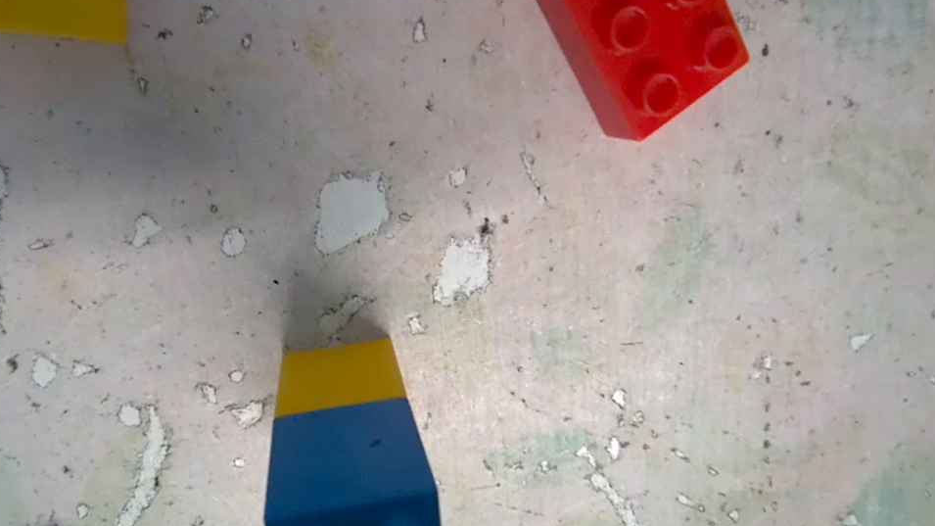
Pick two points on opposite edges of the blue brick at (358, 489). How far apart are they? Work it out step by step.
True size: about 3.3 cm
Endpoints: (267, 498), (433, 483)
Size in the image = sqrt((433 - 267)^2 + (498 - 483)^2) = 167 px
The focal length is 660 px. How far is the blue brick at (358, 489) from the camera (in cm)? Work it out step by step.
Depth = focal length * true size / size in the image = 660 * 3.3 / 167 = 13.0 cm
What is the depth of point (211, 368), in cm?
18.8
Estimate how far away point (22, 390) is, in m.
0.185
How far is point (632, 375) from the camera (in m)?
0.200
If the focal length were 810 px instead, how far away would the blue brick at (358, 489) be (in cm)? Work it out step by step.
Depth = focal length * true size / size in the image = 810 * 3.3 / 167 = 16.0 cm
